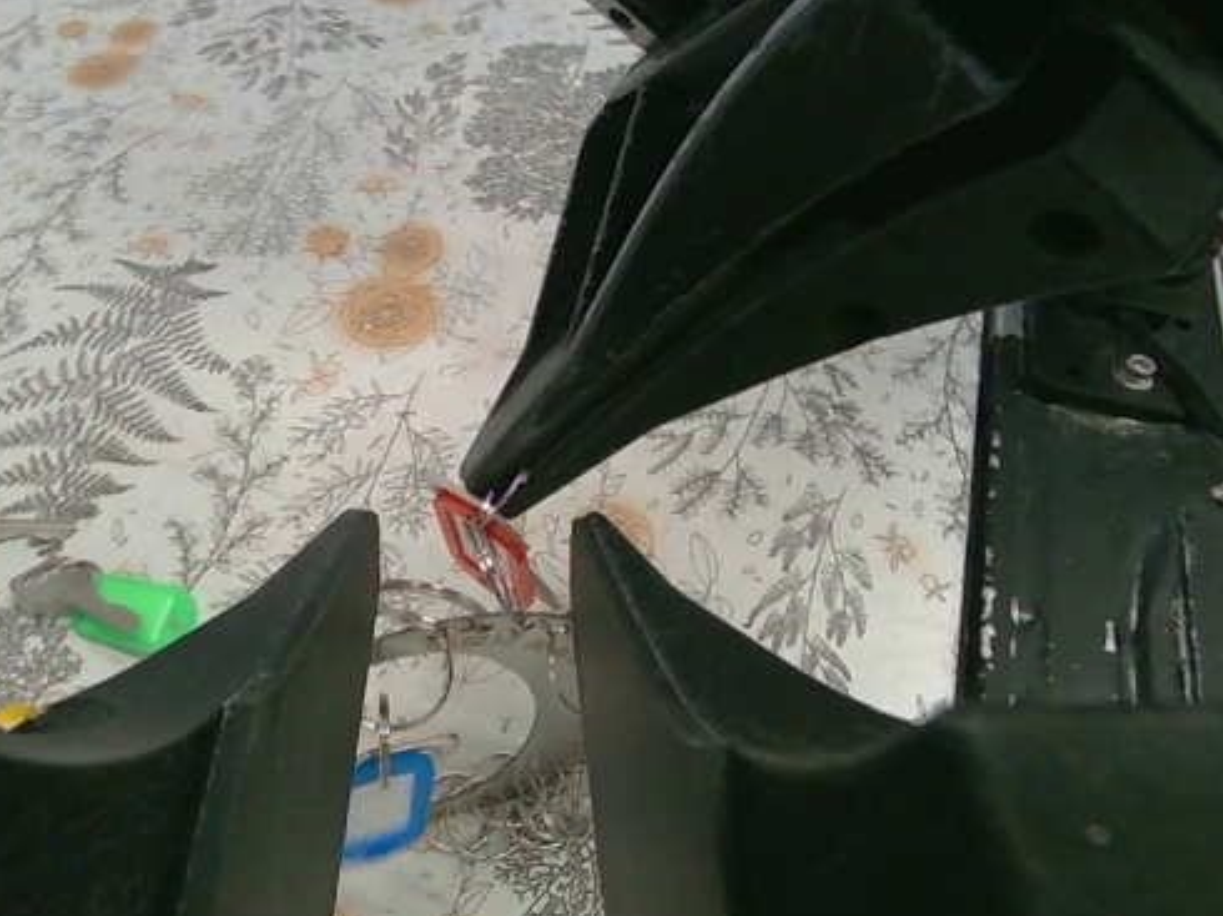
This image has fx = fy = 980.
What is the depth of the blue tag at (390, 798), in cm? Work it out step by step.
Actual size ≈ 2.8 cm
Opposite edges: (383, 856), (397, 753)
Size in pixels = sqrt((397 - 383)^2 + (856 - 753)^2) = 104 px
Distance = focal length * actual size / size in pixels = 980 * 2.8 / 104 = 26.4 cm
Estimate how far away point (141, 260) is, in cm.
43.4
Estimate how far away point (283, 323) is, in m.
0.405
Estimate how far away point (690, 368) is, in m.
0.149
